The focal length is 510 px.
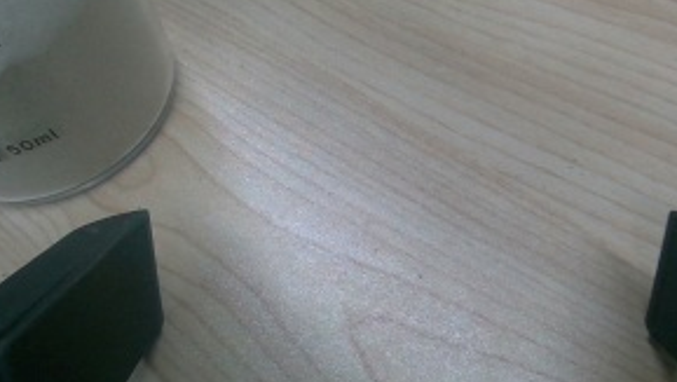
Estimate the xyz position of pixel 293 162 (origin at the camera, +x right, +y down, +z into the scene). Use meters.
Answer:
(-0.009, -0.005, 0.100)

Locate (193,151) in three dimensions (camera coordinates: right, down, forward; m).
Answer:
(-0.029, -0.008, 0.102)

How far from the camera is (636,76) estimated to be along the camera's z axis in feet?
0.358

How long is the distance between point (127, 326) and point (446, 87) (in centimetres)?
7.6

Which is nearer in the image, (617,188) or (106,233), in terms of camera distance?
(106,233)

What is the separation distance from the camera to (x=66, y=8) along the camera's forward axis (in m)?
0.075

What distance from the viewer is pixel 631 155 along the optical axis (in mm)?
99

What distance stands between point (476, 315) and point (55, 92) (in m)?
0.076

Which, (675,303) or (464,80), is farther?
(464,80)

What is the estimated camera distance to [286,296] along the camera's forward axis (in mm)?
87

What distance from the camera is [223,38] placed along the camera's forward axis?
0.117 metres

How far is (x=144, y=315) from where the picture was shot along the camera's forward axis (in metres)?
0.073

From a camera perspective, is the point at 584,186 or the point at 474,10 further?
the point at 474,10

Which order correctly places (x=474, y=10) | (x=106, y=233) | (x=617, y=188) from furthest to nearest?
(x=474, y=10)
(x=617, y=188)
(x=106, y=233)

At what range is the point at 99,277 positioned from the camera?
0.207 ft

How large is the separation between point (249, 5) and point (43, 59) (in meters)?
0.057

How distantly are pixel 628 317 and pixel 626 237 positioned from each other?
0.049 feet

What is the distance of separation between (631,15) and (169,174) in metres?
0.111

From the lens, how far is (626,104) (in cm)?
10.6

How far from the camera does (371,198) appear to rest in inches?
3.78

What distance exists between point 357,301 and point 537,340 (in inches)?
1.20

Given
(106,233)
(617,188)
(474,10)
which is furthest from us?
(474,10)

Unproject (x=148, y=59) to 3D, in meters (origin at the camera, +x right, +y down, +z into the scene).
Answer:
(-0.035, -0.024, 0.096)
